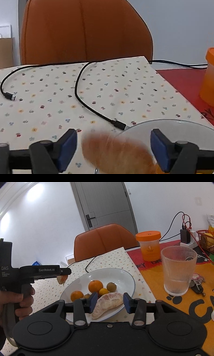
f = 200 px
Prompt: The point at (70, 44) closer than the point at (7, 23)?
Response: Yes.

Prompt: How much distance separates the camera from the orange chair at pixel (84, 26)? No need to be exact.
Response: Its depth is about 62 centimetres.

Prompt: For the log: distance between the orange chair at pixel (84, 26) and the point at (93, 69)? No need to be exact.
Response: Around 23 centimetres, point to point.

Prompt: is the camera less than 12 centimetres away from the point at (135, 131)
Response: No.

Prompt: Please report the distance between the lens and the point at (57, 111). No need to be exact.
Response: That's 32 centimetres.

